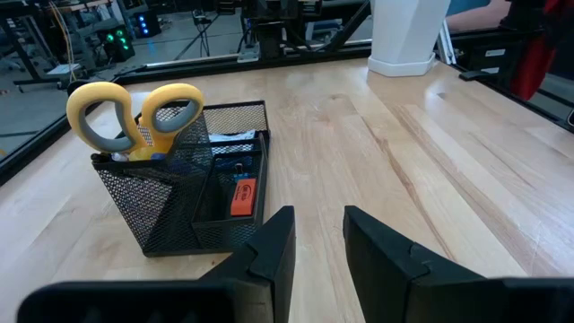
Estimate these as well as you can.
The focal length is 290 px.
* **d_depth(the surface at (391, 50), the surface at (233, 126)) (inches):** 5.4
* **d_depth(the surface at (289, 74), the surface at (55, 129)) (inches):** 6.4
* **d_depth(the surface at (30, 94), the surface at (71, 147)) (inches):** 125.6
* **the surface at (4, 131) depth from viewpoint (inches):** 108.5
* **the surface at (71, 147)–the surface at (30, 94) distance (inches):** 174.4
